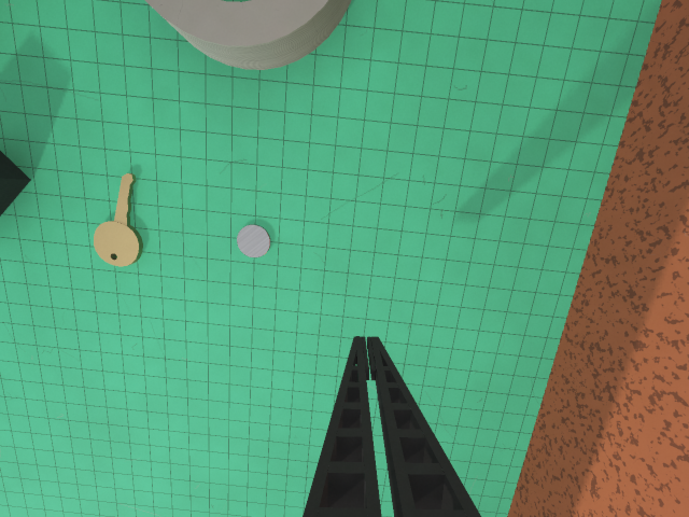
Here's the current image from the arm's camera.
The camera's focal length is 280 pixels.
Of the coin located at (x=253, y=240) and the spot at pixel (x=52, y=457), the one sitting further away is the spot at pixel (x=52, y=457).
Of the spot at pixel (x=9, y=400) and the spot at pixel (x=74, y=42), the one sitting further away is the spot at pixel (x=9, y=400).
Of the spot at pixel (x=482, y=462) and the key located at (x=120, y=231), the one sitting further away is the spot at pixel (x=482, y=462).
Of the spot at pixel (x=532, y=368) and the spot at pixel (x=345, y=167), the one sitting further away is the spot at pixel (x=532, y=368).
